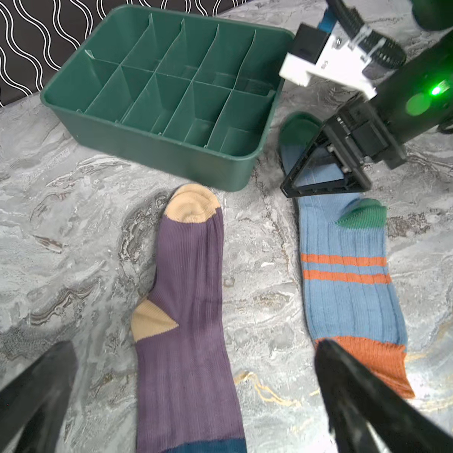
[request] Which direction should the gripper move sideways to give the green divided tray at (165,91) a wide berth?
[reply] right
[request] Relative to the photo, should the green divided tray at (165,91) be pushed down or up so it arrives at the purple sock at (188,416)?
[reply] down
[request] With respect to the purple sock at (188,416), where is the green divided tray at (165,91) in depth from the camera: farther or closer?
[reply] farther
